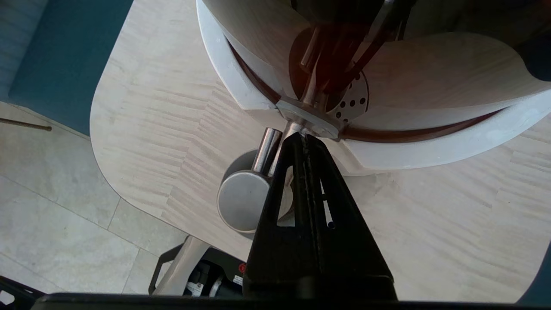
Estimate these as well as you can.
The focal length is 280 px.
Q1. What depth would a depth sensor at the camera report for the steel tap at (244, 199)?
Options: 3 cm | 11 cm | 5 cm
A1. 11 cm

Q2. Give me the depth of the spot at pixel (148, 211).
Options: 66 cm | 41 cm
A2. 41 cm

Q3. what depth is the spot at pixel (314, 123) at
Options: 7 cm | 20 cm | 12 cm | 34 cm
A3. 12 cm

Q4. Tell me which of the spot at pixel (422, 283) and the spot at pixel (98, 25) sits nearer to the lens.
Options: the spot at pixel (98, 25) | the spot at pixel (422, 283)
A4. the spot at pixel (422, 283)

